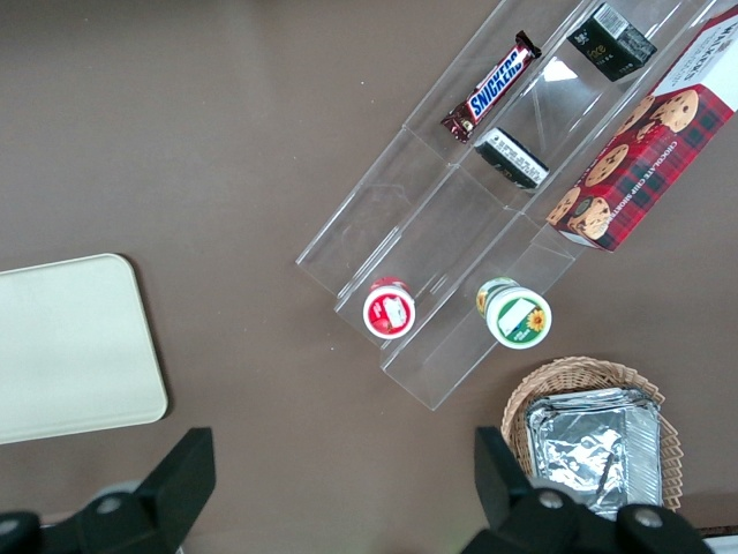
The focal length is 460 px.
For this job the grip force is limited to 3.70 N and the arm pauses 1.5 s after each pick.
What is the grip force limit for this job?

3.70 N

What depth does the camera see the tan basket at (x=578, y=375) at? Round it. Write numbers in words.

sixty-three centimetres

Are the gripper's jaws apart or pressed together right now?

Open, jaws apart

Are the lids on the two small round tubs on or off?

Both tubs have their lids on.

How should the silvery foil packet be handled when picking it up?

Gently, to avoid tearing the foil

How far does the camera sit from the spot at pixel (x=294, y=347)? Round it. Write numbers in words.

sixty-five centimetres

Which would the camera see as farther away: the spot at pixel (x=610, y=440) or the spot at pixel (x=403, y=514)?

the spot at pixel (x=403, y=514)

